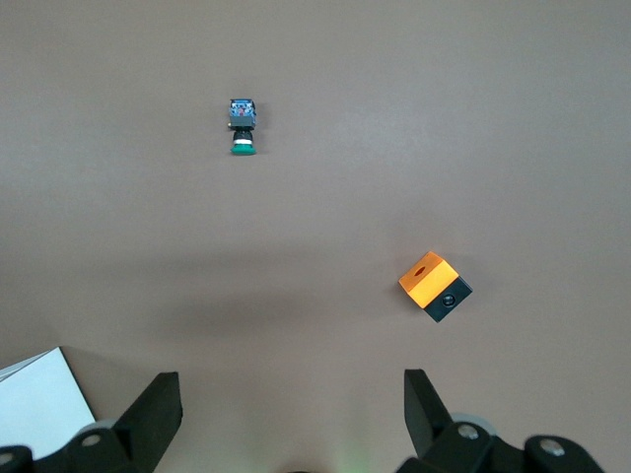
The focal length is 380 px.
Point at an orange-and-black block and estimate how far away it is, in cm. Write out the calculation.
Position in the image: (432, 283)
Endpoints: (415, 265), (454, 306)
Span in pixels = sqrt((454 - 415)^2 + (306 - 265)^2) = 57 px
True span ≈ 8.6 cm
Distance = focal length * true span / span in pixels = 380 * 8.6 / 57 = 57.3 cm
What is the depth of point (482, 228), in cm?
61.1
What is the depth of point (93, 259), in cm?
62.9
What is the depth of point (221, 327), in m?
0.644
